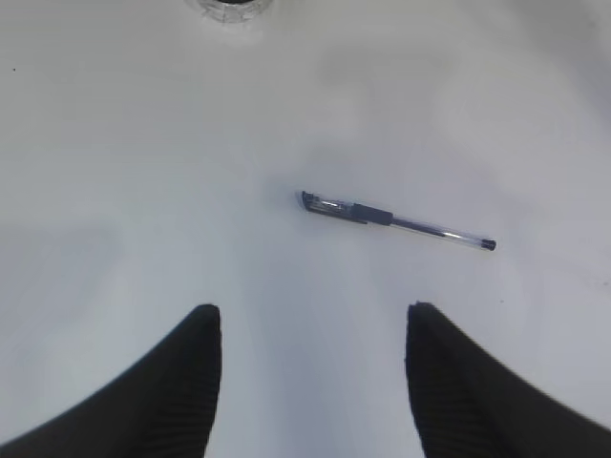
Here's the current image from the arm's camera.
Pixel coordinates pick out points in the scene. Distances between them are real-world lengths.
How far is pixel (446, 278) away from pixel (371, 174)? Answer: 3.7 inches
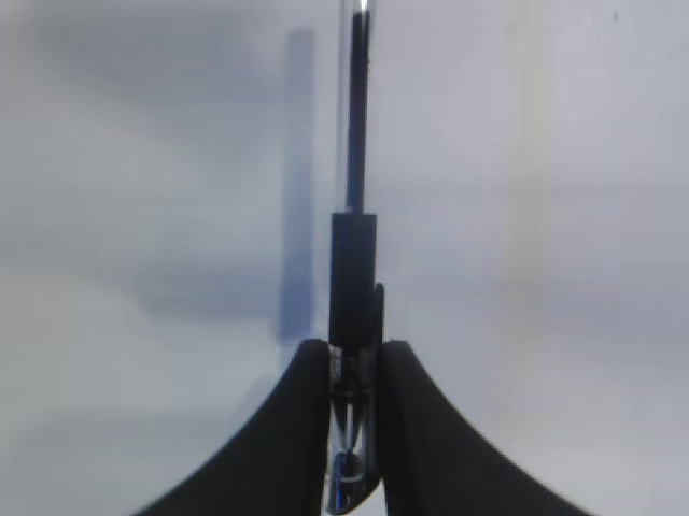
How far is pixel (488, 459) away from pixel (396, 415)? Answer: 0.8 inches
